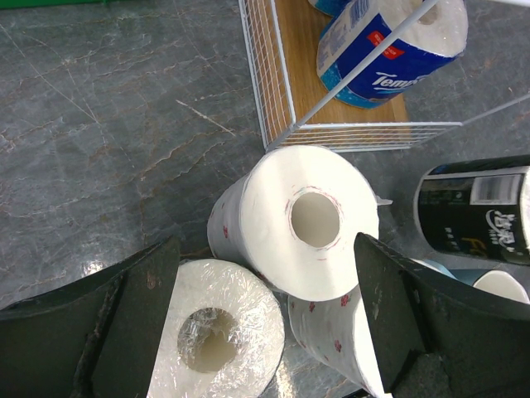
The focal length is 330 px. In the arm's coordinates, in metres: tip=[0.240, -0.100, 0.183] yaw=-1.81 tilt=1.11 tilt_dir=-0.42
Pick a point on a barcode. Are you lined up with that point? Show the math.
Barcode: at (498, 190)
Going straight down, the gripper lands at: (224, 250)
Error right in the picture ~ 0.216 m
Error up in the picture ~ 0.048 m
Picture right, in the arm's axes = (cos(yaw), sin(yaw)) = (cos(-1.81), sin(-1.81)) = (-0.237, -0.972)
Picture up, in the arm's axes = (-sin(yaw), cos(yaw)) = (0.972, -0.237)
Move = error right * picture right + error up * picture up = 0.216 * (-0.237, -0.972) + 0.048 * (0.972, -0.237) = (-0.005, -0.221) m
Target = tip + move = (0.240, -0.100) + (-0.005, -0.221) = (0.235, -0.321) m
Distance to move = sqrt((-0.005)**2 + (-0.221)**2) = 0.221 m
Lined up (within 0.02 m)? 0.221 >= 0.02, so no
